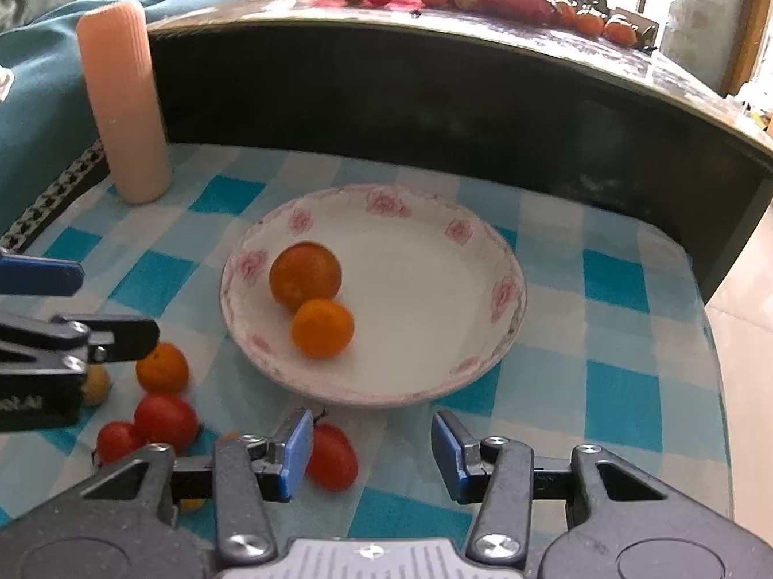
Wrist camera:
Input: Which side of the pink ribbed cylinder at (125,100) needs a block so the smaller orange at (323,328) can't slide sideways into it, left or right, from the camera's view?
Output: right
Input: Which direction word would guide someone correctly about where the large orange at (306,276) is relative to the yellowish fruit at (96,385), left or right?
Output: right
Input: Wedging a spacer between the pink ribbed cylinder at (125,100) and the large orange at (306,276), should it be placed just right or left of the pink ribbed cylinder at (125,100) in the image?
Output: right
Input: Should a planner that only sees the right half of the picture be able to grasp the yellowish fruit at (96,385)?
Output: no
